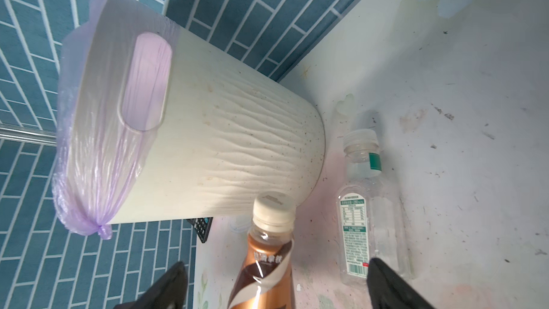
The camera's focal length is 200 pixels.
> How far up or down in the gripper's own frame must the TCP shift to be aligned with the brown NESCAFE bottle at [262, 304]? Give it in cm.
down: 7.0 centimeters
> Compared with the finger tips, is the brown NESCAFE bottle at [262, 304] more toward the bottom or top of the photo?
bottom
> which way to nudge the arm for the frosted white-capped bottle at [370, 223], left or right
right
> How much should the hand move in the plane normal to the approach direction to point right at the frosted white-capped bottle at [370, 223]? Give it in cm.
right: 9.8 centimeters / down: 6.2 centimeters
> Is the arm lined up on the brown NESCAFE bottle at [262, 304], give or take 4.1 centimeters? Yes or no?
no
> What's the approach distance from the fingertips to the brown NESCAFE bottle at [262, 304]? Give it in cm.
around 2.5 centimeters
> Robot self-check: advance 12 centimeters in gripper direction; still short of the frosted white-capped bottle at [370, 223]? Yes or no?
no
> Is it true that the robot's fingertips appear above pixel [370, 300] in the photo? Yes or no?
yes
